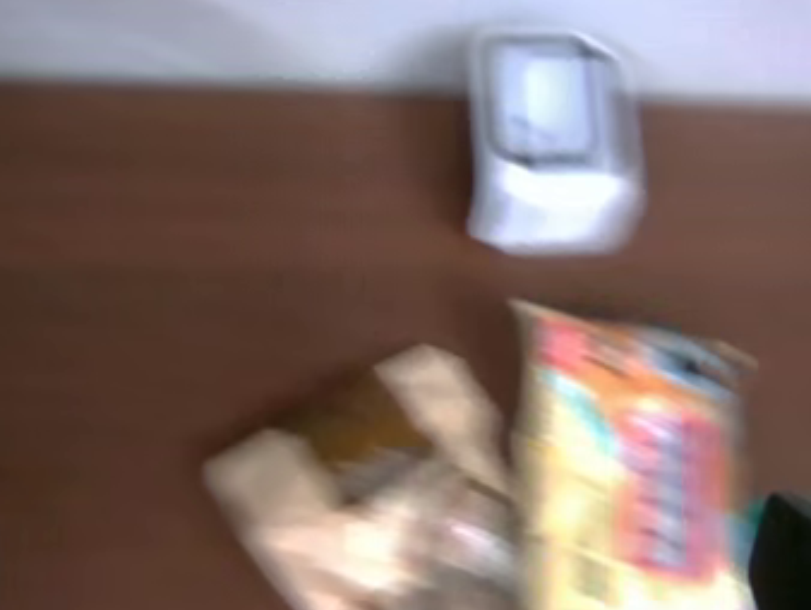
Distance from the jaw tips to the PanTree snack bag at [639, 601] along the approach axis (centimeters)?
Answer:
21 cm
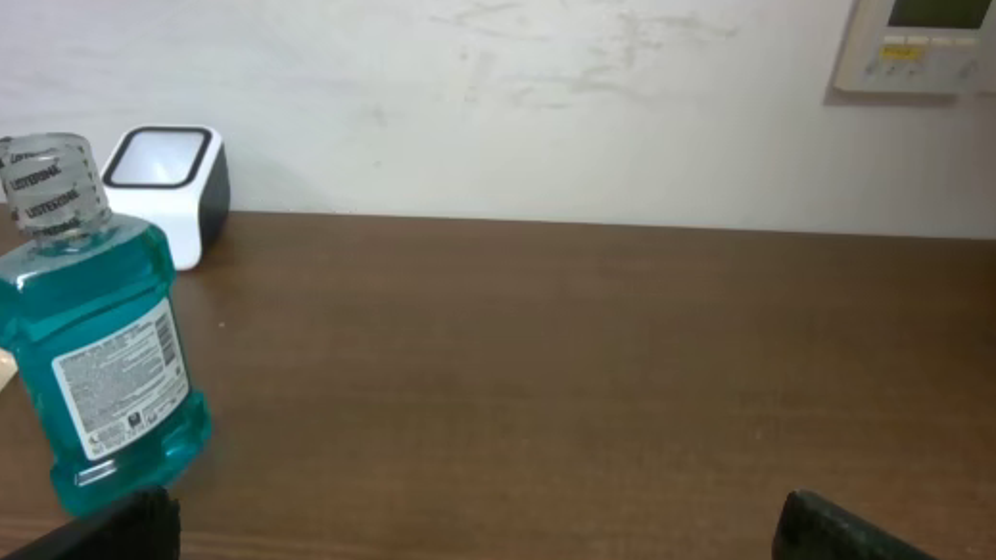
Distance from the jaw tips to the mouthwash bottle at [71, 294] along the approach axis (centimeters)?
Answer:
15 cm
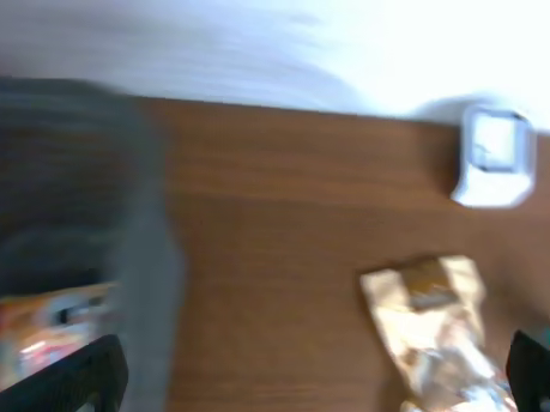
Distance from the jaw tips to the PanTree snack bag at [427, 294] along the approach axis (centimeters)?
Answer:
34 cm
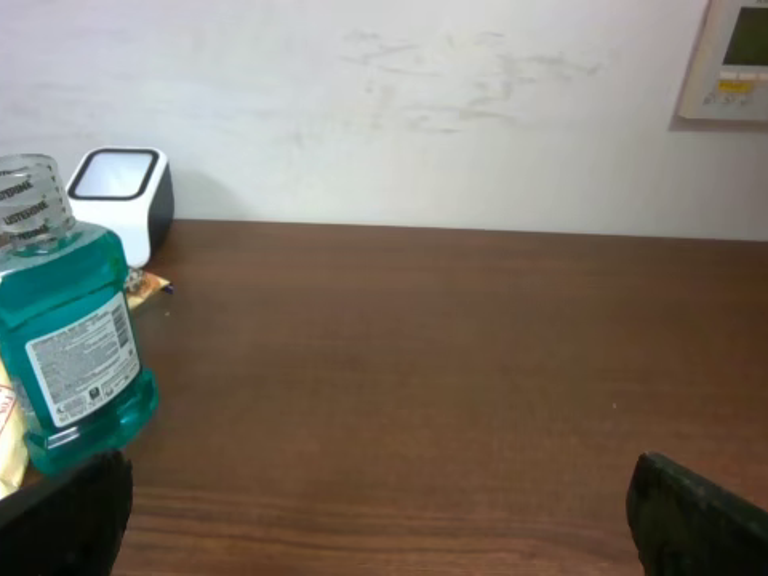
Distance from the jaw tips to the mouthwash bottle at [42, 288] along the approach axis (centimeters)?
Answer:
15 cm
